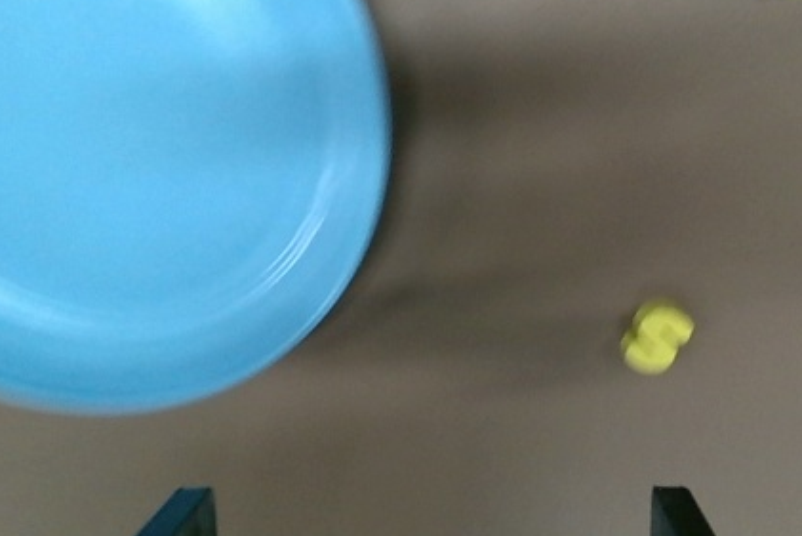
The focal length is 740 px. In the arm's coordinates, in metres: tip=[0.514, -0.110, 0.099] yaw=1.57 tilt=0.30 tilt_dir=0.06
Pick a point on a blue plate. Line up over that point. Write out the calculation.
Blue plate: at (126, 90)
Going straight down, the gripper lands at: (446, 283)
Offset right in the picture ≈ -0.098 m
Offset up in the picture ≈ 0.074 m
Picture right, in the arm's axes = (cos(yaw), sin(yaw)) = (cos(1.57), sin(1.57)) = (0.001, 1.000)
Picture up, in the arm's axes = (-sin(yaw), cos(yaw)) = (-1.000, 0.001)
Move = offset right * picture right + offset up * picture up = -0.098 * (0.001, 1.000) + 0.074 * (-1.000, 0.001) = (-0.074, -0.098) m
Goal = tip + move = (0.514, -0.110) + (-0.074, -0.098) = (0.440, -0.208) m
Distance to move = sqrt((-0.074)^2 + (-0.098)^2) = 0.123 m
Lined up already (within 0.02 m)? 0.123 >= 0.02, so no
